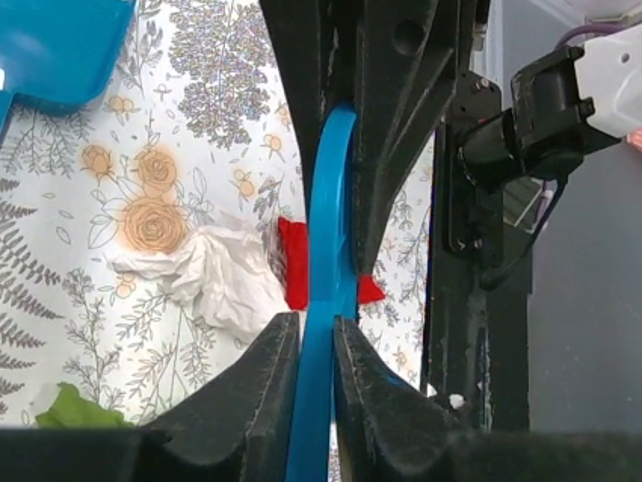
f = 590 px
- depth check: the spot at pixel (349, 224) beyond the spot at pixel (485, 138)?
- Nope.
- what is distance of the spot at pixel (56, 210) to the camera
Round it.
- Around 0.37 meters.
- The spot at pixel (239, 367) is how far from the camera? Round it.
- Around 0.11 meters.
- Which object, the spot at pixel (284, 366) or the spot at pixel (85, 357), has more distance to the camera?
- The spot at pixel (85, 357).
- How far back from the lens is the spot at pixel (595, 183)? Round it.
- Around 0.69 meters.
